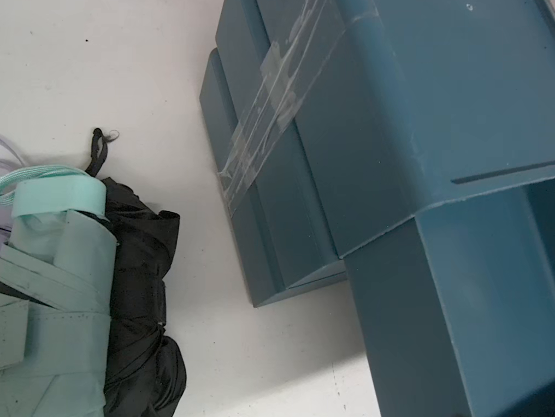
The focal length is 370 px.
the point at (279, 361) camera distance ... 32.4 centimetres
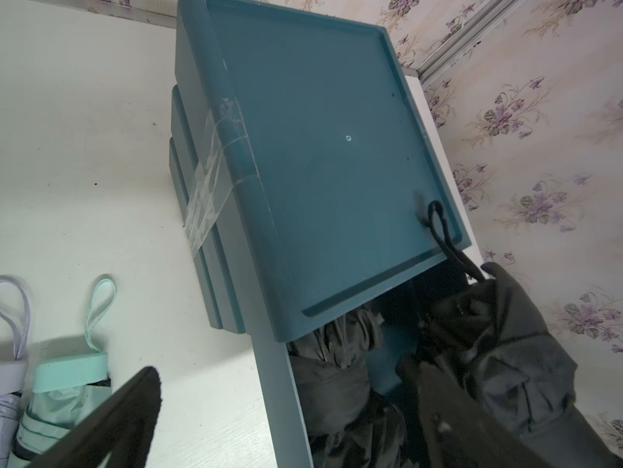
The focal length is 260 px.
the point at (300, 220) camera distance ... 15.9 centimetres
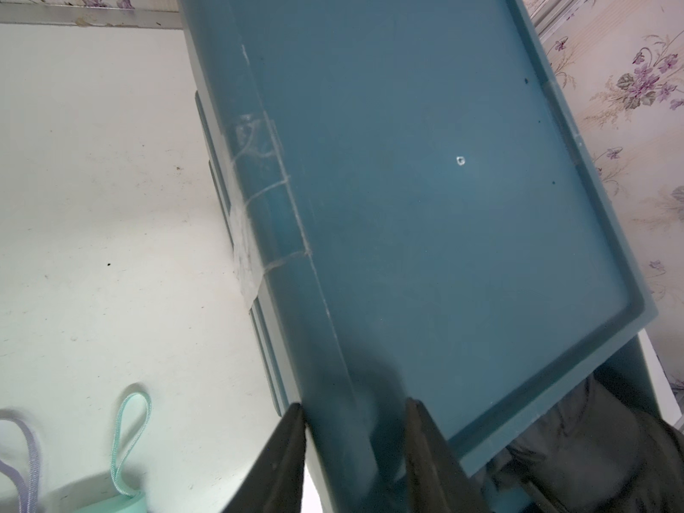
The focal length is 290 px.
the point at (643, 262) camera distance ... 53.9 centimetres
